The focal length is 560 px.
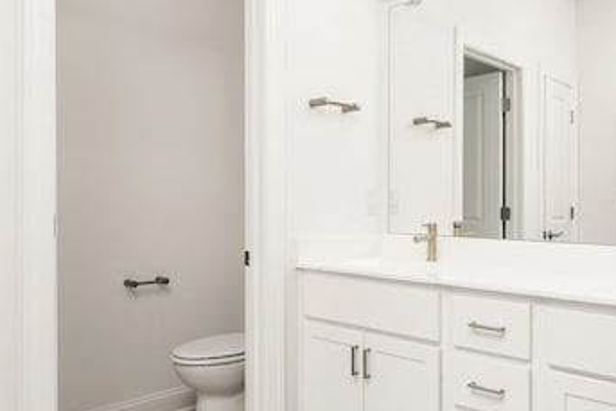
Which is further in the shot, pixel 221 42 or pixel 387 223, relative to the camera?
pixel 221 42

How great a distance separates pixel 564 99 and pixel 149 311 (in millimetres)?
2252

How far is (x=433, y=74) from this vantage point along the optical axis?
8.21 ft

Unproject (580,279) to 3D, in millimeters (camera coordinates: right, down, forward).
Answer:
(933, 253, 1842)

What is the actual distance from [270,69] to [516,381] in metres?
1.42

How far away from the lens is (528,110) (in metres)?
2.18

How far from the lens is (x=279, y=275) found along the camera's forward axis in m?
2.20

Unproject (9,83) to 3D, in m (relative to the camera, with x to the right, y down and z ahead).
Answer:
(-0.79, -0.32, 1.57)

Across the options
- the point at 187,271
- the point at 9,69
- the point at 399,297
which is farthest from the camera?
the point at 187,271

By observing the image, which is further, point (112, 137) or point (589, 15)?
point (112, 137)

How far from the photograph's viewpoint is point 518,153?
2226 mm

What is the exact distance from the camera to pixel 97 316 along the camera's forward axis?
2810mm

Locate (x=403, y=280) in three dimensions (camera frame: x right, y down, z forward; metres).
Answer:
(0.33, 0.26, 1.88)

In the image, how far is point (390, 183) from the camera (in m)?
2.59

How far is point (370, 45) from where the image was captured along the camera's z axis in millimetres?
2623

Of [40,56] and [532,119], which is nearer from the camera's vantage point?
[40,56]

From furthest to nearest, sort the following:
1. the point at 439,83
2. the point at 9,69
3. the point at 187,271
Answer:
the point at 187,271
the point at 439,83
the point at 9,69

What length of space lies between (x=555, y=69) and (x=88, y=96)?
212 centimetres

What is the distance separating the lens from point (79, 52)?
2777mm

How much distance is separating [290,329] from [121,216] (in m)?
1.18

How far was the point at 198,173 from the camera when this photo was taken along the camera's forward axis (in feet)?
10.6

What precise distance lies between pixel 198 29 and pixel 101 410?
210cm

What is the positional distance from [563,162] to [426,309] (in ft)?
2.67
